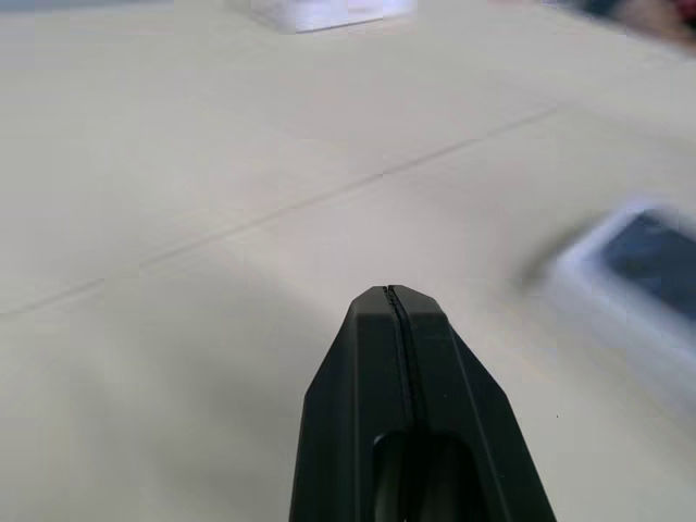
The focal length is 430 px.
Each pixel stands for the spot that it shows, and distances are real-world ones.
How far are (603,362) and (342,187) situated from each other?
0.15 meters

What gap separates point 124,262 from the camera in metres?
0.19

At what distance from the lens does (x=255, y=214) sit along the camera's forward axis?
21.6 centimetres

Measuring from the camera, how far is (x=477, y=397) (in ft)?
0.21

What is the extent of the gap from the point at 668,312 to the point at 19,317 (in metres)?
0.26

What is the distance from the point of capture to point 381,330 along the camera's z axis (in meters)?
0.07

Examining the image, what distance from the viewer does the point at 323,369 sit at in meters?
0.07

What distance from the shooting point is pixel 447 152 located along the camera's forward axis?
275 mm

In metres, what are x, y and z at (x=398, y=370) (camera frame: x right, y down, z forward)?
(0.007, 0.016, 0.064)

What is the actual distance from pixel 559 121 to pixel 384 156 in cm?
15.5

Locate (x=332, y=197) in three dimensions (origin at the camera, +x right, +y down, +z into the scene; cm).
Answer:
(-0.9, -3.5, 23.2)

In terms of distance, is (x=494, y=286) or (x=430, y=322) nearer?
(x=430, y=322)

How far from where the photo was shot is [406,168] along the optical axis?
0.26 metres

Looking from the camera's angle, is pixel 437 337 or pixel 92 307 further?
pixel 92 307

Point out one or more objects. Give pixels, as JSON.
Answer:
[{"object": "lid", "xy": [642, 273]}]

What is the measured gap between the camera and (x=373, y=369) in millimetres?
64

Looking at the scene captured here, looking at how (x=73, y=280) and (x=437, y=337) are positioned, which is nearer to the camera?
(x=437, y=337)
